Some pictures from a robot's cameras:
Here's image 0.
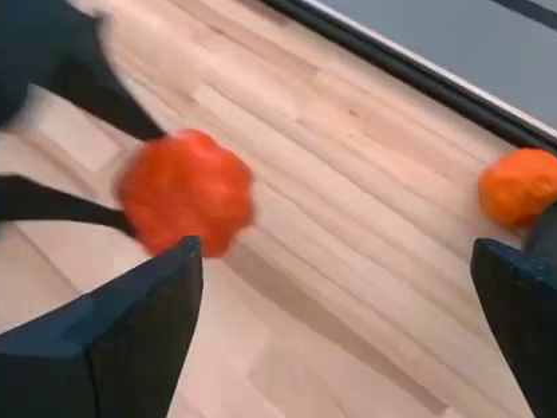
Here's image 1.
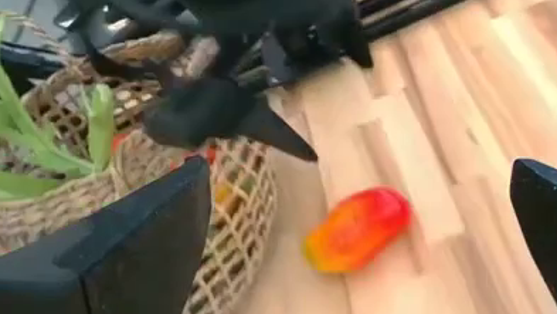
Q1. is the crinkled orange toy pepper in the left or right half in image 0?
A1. left

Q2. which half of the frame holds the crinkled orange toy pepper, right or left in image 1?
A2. right

